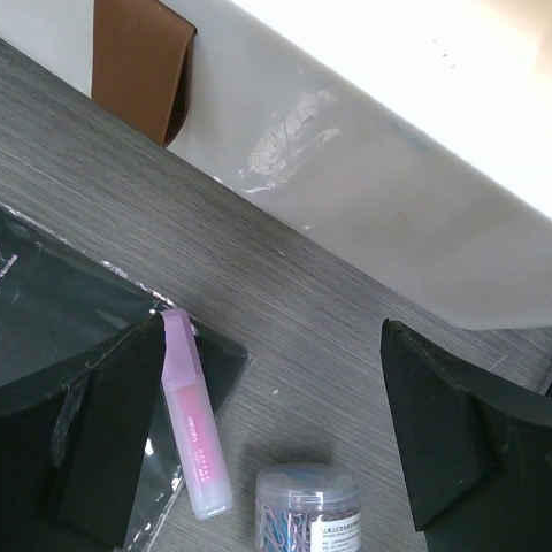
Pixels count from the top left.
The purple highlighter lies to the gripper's left.
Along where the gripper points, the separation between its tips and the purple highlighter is 0.012 m.
